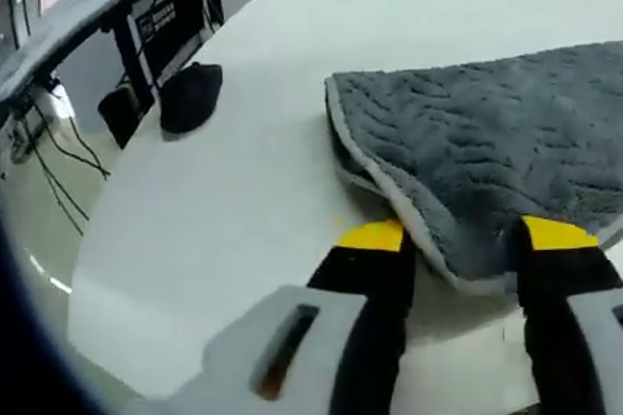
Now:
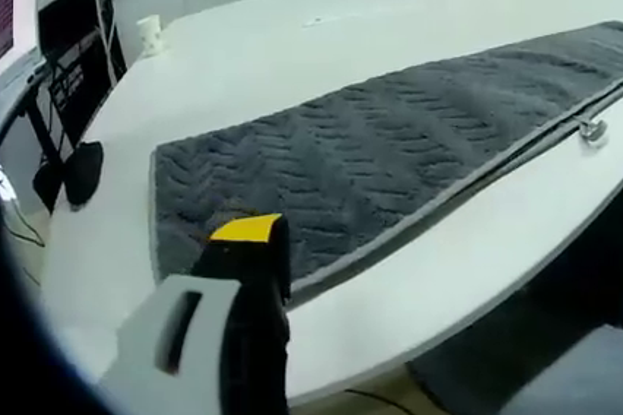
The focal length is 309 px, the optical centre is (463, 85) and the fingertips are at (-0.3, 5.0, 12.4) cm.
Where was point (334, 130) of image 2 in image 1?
[564, 88]
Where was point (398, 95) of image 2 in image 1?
[612, 65]
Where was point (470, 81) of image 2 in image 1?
out of view
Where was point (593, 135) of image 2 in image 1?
out of view
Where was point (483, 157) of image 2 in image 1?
out of view
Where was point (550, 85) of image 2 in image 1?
out of view
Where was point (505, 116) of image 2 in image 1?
out of view
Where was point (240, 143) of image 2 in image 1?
[453, 88]
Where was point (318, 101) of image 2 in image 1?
[533, 57]
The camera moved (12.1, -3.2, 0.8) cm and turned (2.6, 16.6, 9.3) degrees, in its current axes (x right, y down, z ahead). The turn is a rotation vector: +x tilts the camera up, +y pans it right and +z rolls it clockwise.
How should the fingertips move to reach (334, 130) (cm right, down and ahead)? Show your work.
In image 1: (564, 88)
Lens distortion: too large to triangulate
Depth by eye ≈ 24.6 cm
Right of the camera ≈ -11.1 cm
Down from the camera ≈ 3.9 cm
From the fingertips = (right, down, depth) − fingertips = (-11.1, 3.9, 24.6) − (-0.3, 5.0, 12.4) = (-10.8, -1.1, 12.2) cm
Between the fingers? no
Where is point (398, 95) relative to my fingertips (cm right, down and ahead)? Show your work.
In image 1: (612, 65)
Lens distortion: too large to triangulate
Depth by eye ≈ 30.0 cm
Right of the camera = (x − centre x) × depth / focal length = (398 − 463) × 30.0 / 309 = -6.3 cm
Down from the camera = (y − centre y) × depth / focal length = (95 − 85) × 30.0 / 309 = 1.0 cm
From the fingertips = (right, down, depth) − fingertips = (-6.3, 1.0, 30.0) − (-0.3, 5.0, 12.4) = (-6.0, -4.0, 17.6) cm
Between the fingers? no
